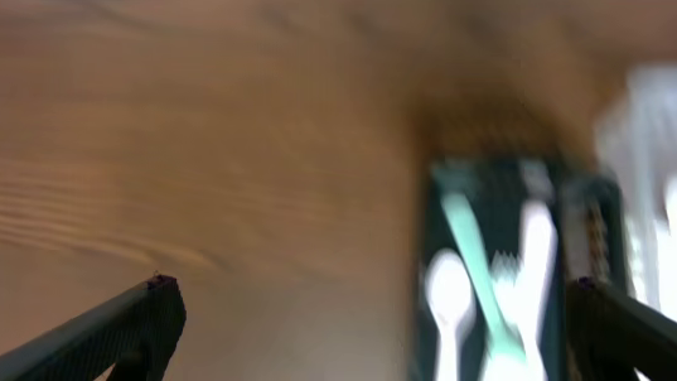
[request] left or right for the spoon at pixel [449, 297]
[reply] right
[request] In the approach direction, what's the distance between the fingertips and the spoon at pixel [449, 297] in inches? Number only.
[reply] 7.0
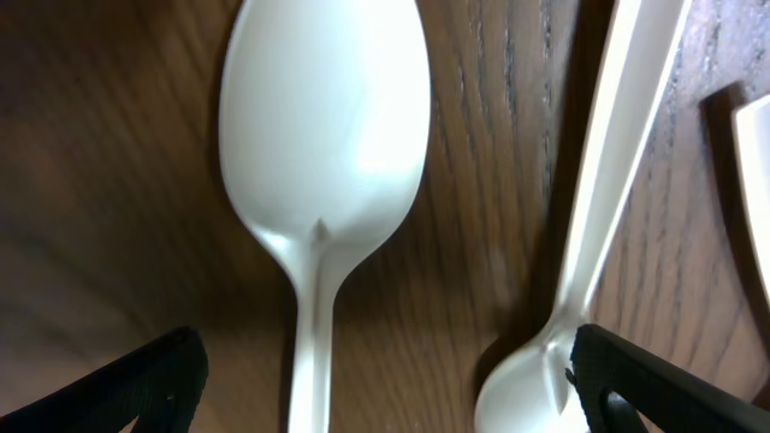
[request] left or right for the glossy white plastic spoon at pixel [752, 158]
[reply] right
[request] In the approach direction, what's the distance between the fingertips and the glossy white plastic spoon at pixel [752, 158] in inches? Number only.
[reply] 0.2
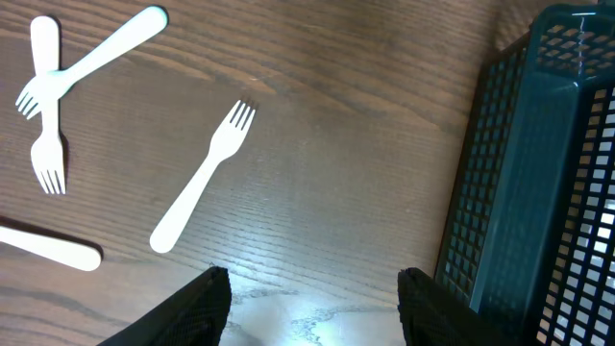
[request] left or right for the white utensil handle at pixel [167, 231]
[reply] left
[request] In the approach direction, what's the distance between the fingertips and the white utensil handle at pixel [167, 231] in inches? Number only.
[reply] 6.7
